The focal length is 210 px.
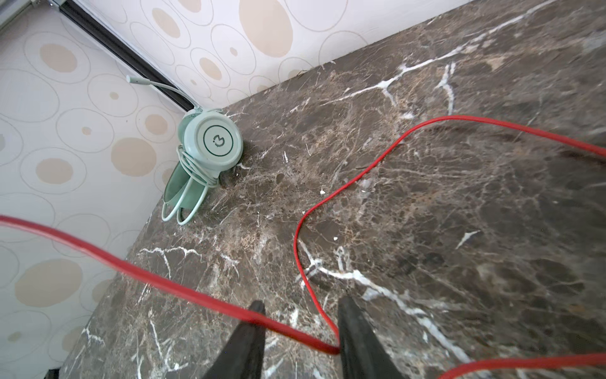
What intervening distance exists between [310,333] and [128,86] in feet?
2.486

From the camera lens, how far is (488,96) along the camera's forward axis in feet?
0.595

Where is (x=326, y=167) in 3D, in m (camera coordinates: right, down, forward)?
(0.029, -0.022, 0.259)

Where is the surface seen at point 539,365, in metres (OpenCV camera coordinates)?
(0.117, 0.083, 0.105)

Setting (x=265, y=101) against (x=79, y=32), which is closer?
(x=265, y=101)

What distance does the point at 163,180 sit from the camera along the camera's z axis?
26.48 inches

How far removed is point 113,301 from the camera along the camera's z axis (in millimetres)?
470

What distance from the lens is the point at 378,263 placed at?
0.565ft

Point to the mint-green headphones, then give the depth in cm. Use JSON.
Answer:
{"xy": [210, 144], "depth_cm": 36.6}

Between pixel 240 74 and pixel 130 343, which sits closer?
pixel 130 343

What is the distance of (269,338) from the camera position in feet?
0.656

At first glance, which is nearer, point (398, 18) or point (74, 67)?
point (398, 18)

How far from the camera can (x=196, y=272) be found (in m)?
0.324

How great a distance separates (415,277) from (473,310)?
0.113 feet

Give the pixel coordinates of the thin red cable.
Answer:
(297,236)

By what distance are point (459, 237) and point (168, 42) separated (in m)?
0.667

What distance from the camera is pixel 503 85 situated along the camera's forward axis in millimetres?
178

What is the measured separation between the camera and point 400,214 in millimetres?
180

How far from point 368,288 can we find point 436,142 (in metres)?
0.133
